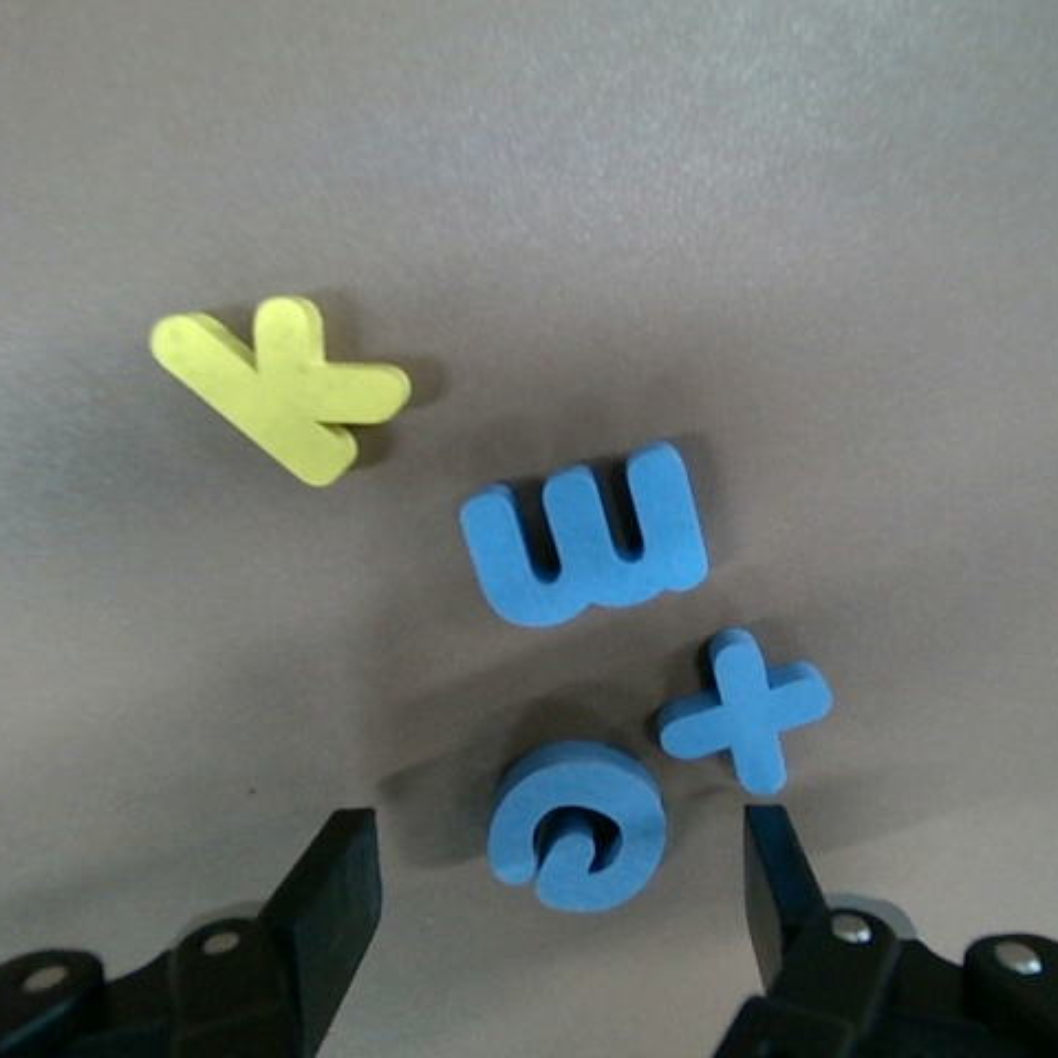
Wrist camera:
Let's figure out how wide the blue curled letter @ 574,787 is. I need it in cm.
about 3.1 cm
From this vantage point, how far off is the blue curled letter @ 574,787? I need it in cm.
about 14.8 cm
